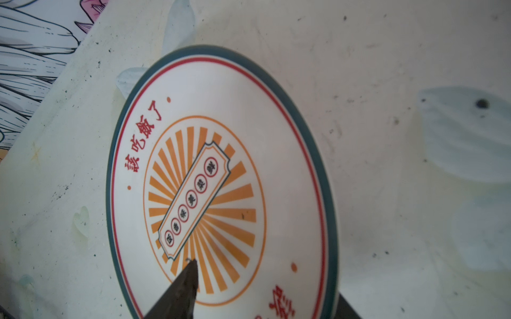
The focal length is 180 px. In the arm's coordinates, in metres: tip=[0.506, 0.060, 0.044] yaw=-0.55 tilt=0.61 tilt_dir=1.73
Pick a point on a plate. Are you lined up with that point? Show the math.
Plate: pixel (219, 193)
Where the gripper would land if lowered vertically: (251, 266)
Error right in the image ≈ -0.022 m
Error up in the image ≈ 0.037 m
Image right, in the arm's axes = (cos(yaw), sin(yaw)) = (cos(-0.55), sin(-0.55)) = (0.853, -0.523)
Image up, in the arm's axes = (-sin(yaw), cos(yaw)) = (0.523, 0.853)
Move = error right × image right + error up × image up = -0.022 × (0.853, -0.523) + 0.037 × (0.523, 0.853) = (0.001, 0.043) m
Target = tip + move = (0.506, 0.060) + (0.001, 0.043) = (0.507, 0.103) m
Distance to move = √(0.001² + 0.043²) = 0.043 m
Lined up (within 0.02 m)? 0.043 ≥ 0.02, so no
